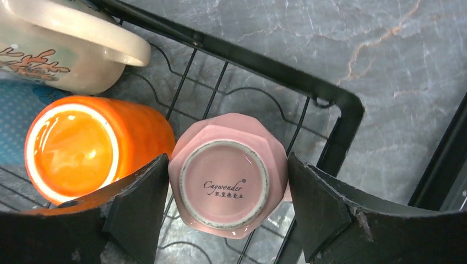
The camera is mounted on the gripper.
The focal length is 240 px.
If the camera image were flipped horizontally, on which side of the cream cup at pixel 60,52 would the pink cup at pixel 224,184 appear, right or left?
left

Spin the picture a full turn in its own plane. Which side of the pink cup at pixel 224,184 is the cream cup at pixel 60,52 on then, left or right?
left

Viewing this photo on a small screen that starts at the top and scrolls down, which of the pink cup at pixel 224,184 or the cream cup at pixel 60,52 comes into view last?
the pink cup

